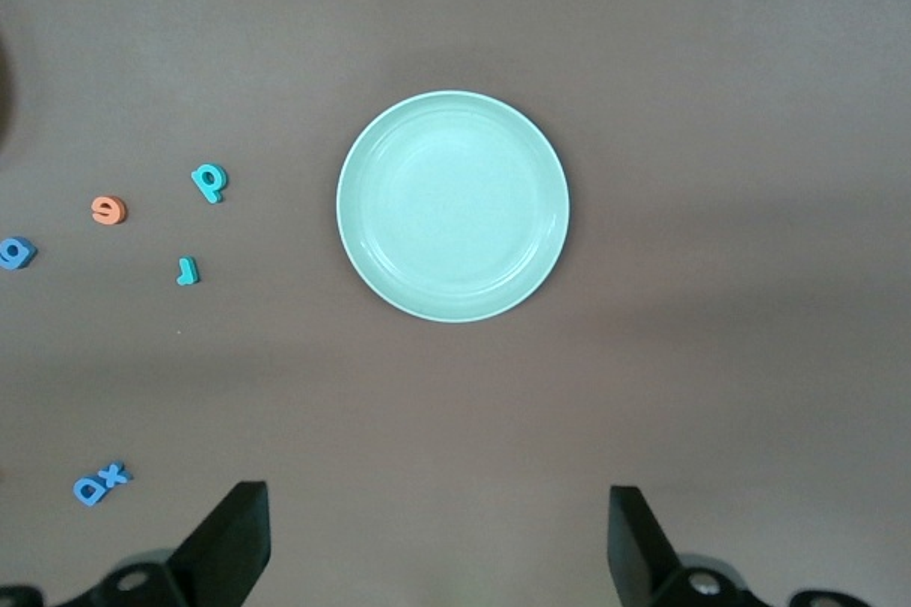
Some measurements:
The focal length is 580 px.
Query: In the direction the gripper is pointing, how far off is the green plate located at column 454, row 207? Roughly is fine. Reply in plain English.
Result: Roughly 36 centimeters.
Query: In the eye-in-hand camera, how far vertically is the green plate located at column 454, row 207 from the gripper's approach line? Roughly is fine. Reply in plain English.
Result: Offset is 9 centimeters up.
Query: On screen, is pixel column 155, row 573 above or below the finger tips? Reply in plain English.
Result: In the 2D image, pixel column 155, row 573 is below the finger tips.
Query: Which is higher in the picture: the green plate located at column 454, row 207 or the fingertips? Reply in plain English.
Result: The green plate located at column 454, row 207 is higher in the picture.
